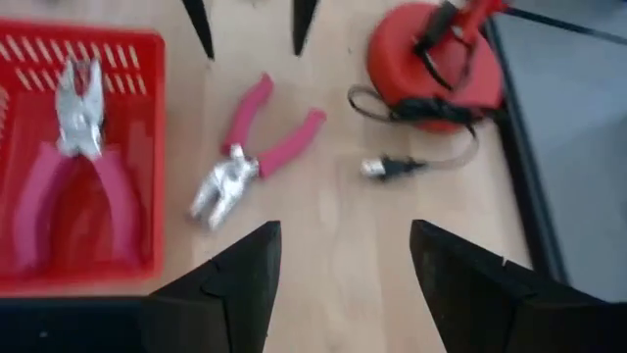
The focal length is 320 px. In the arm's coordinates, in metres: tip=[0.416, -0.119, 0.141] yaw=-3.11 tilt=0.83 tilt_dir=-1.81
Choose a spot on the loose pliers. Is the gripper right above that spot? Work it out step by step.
Loose pliers: pixel (231, 179)
Where the gripper would land: (276, 278)
Gap right in the picture ≈ -0.039 m
Gap up in the picture ≈ 0.063 m
Picture right, in the arm's axes = (cos(yaw), sin(yaw)) = (cos(-3.11), sin(-3.11)) = (-1.000, -0.032)
Picture up, in the arm's axes = (-sin(yaw), cos(yaw)) = (0.032, -1.000)
Move = gap right * picture right + gap up * picture up = -0.039 * (-1.000, -0.032) + 0.063 * (0.032, -1.000) = (0.041, -0.062) m
New position = tip + move = (0.416, -0.119) + (0.041, -0.062) = (0.457, -0.181) m
Distance to move = sqrt(0.041^2 + (-0.062)^2) = 0.074 m
Lined up (within 0.02 m)? 0.074 >= 0.02, so no
